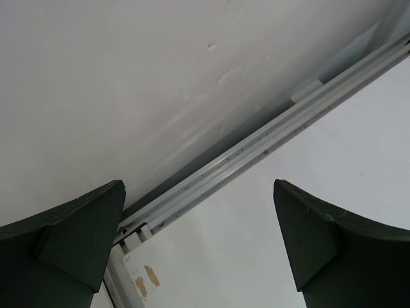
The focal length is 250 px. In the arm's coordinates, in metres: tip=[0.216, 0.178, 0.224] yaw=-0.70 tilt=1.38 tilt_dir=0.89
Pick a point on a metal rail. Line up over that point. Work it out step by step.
Metal rail: pixel (257, 147)
Going straight down, the gripper lands at: (221, 243)
Gap right in the picture ≈ 0.063 m
Gap up in the picture ≈ 0.151 m
Picture right, in the arm's axes = (cos(yaw), sin(yaw)) = (cos(-0.70), sin(-0.70)) = (0.765, -0.644)
Picture up, in the arm's axes = (-sin(yaw), cos(yaw)) = (0.644, 0.765)
Move = gap right · picture right + gap up · picture up = 0.063 · (0.765, -0.644) + 0.151 · (0.644, 0.765) = (0.145, 0.075) m
New position = tip + move = (0.216, 0.178) + (0.145, 0.075) = (0.361, 0.253) m
Length of the move = √(0.145² + 0.075²) = 0.163 m
Lined up before moving (within 0.02 m)? 0.163 ≥ 0.02, so no
